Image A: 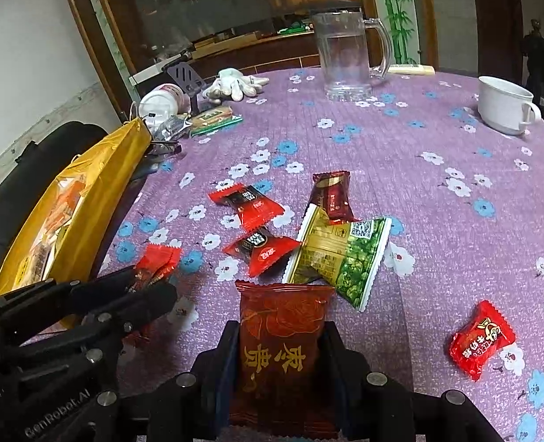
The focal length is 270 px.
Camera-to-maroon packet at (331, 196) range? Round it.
8 in
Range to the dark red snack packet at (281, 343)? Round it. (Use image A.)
4 in
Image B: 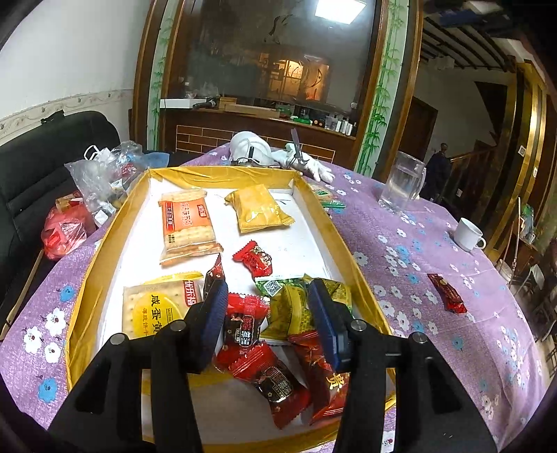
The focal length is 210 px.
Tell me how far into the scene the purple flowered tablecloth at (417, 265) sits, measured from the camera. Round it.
12 in
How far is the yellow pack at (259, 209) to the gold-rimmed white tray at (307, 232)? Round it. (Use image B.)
3 in
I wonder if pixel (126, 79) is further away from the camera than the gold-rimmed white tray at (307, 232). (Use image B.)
yes
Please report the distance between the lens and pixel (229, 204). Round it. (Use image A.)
9 in
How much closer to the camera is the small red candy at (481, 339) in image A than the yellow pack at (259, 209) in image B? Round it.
6 in
